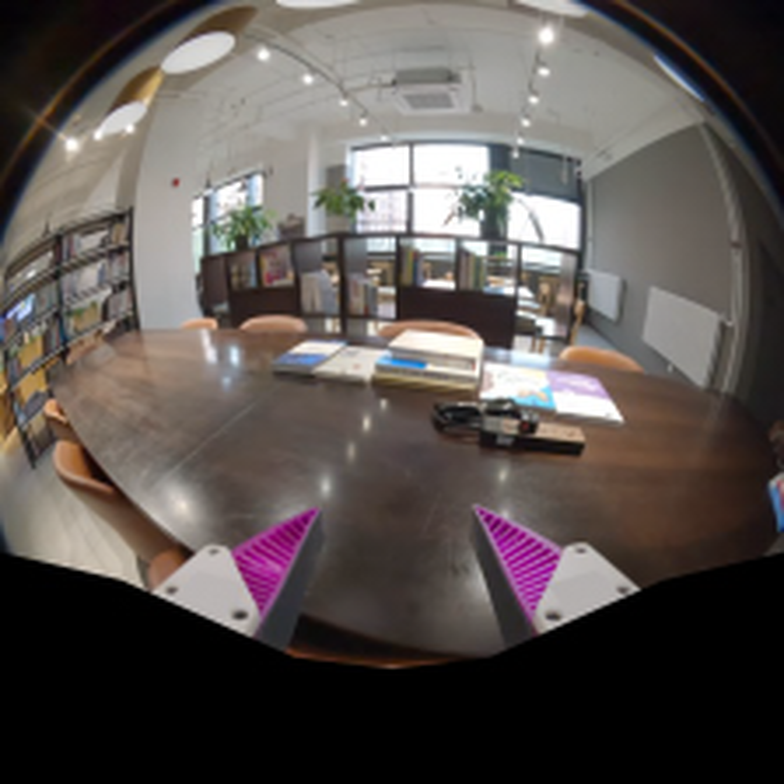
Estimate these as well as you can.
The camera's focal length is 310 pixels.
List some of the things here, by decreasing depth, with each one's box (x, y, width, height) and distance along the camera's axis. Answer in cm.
1. green potted plant: [210, 206, 66, 46]; 213.9 cm
2. green potted plant: [312, 178, 62, 46]; 199.4 cm
3. green potted plant: [444, 172, 78, 66]; 157.6 cm
4. orange chair: [242, 315, 66, 17]; 142.9 cm
5. orange chair: [378, 318, 102, 22]; 124.3 cm
6. orange chair: [560, 346, 84, 28]; 103.5 cm
7. blue and white book: [273, 340, 73, 34]; 93.5 cm
8. thick white book: [315, 346, 70, 36]; 90.5 cm
9. thick white book: [388, 329, 95, 42]; 76.6 cm
10. purple and white book: [550, 371, 73, 53]; 70.2 cm

